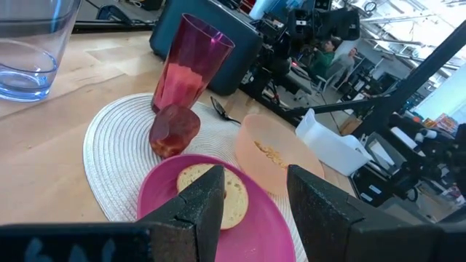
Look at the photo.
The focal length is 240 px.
<question>would 83cm of forward travel leave the gripper short of the spoon
Write 1 for yes and 0 for no.</question>
<answer>0</answer>
<question>how far left or right do the fingers have to go to be in line with the spoon
(Unit: cm) A rough figure will do.</question>
<answer>left 5cm</answer>
<question>Would you say the bowl at (263, 130) is left or right of the gripper?</question>
<answer>right</answer>
<question>Moving forward 87cm along where it's aimed, does the hand stay short of the bowl at (263, 130)? Write 1 for yes and 0 for no.</question>
<answer>0</answer>
